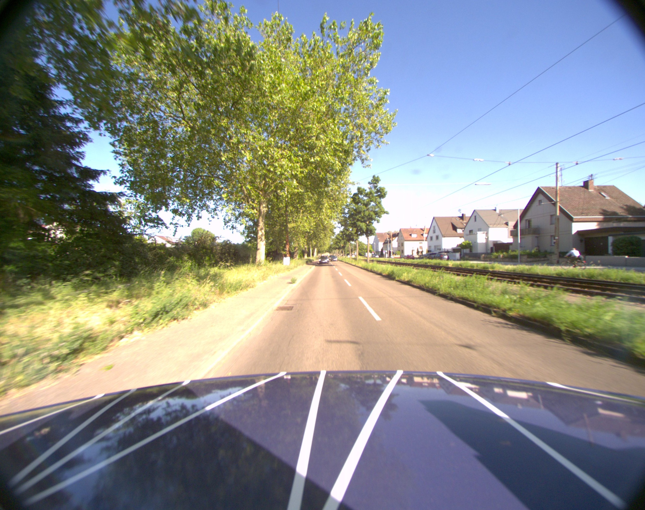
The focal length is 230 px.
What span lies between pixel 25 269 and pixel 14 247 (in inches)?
31.2

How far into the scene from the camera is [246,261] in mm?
27773

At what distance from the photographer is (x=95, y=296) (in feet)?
22.1

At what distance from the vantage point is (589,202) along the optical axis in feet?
98.9

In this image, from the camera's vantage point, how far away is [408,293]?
1025cm

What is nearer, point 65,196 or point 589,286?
point 65,196

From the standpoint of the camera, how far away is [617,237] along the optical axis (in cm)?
2473

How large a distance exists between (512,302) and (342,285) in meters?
8.60

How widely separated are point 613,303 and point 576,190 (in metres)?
36.7

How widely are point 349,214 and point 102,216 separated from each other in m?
27.6

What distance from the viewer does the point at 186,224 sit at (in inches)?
699

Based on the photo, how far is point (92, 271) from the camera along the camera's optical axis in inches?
385

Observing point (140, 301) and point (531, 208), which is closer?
point (140, 301)

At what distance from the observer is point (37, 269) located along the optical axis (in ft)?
25.2

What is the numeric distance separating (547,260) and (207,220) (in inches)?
1528

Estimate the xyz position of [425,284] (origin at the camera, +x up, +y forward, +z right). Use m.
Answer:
(-1.23, 10.28, 4.63)

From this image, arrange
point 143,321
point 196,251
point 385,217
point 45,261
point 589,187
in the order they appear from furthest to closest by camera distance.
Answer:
point 589,187 > point 385,217 > point 196,251 > point 45,261 > point 143,321

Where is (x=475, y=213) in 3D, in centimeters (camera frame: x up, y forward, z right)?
(887, 4615, 3083)

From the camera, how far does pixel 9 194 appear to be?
689 centimetres

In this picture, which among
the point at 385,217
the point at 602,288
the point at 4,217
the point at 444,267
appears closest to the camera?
the point at 4,217

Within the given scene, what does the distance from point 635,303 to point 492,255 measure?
30637 mm

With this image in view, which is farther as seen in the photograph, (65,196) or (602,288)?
(602,288)

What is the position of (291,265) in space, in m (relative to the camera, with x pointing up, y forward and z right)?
(-0.79, 23.15, -3.33)
